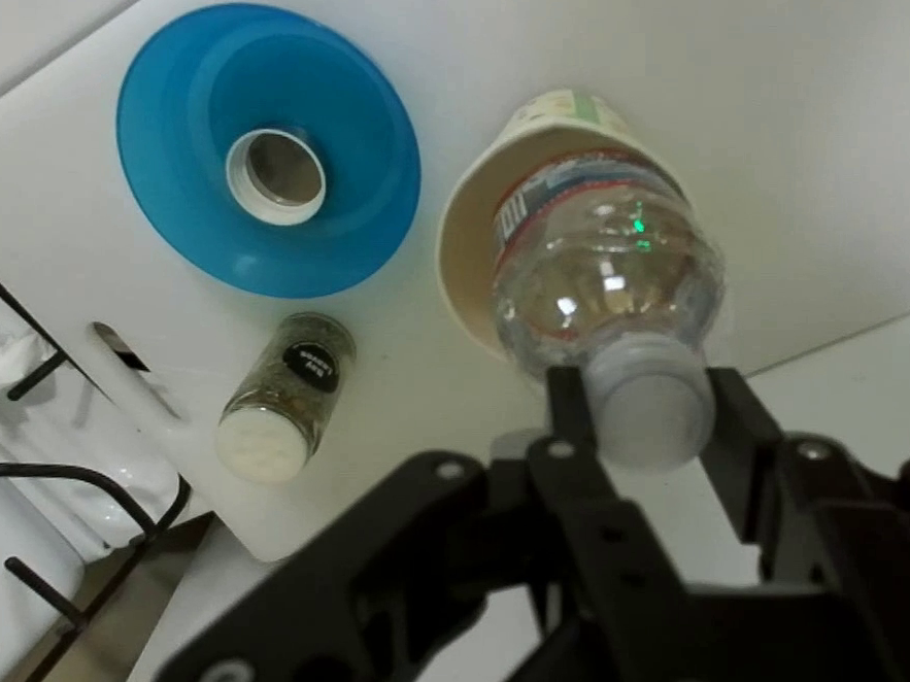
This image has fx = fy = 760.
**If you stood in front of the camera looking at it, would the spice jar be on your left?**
no

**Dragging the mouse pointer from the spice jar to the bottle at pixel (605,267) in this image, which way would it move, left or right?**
right

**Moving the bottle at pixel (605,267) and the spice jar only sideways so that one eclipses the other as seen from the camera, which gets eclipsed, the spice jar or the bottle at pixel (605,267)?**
the spice jar

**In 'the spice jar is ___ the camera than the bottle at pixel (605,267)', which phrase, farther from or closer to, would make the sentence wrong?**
closer to

